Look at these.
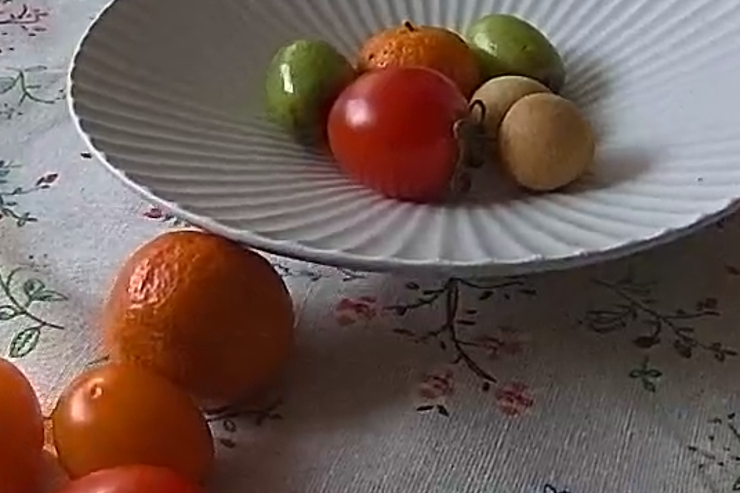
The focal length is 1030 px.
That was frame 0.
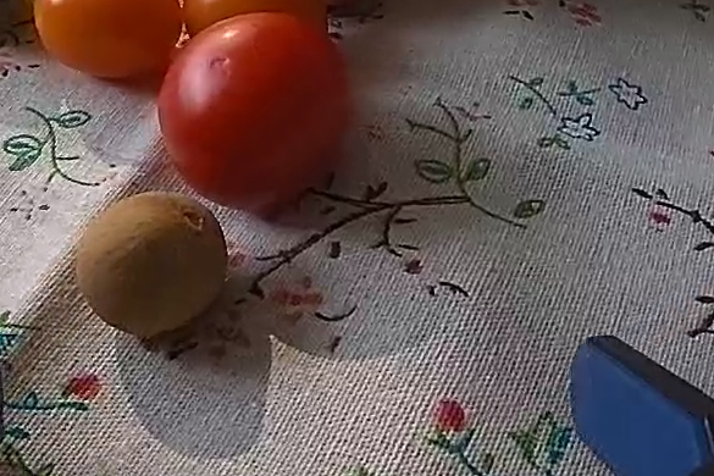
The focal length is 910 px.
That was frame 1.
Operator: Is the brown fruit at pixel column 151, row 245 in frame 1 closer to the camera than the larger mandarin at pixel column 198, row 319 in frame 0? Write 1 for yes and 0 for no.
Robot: 1
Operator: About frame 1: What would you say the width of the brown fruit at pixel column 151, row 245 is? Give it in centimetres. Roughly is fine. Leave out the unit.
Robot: 3
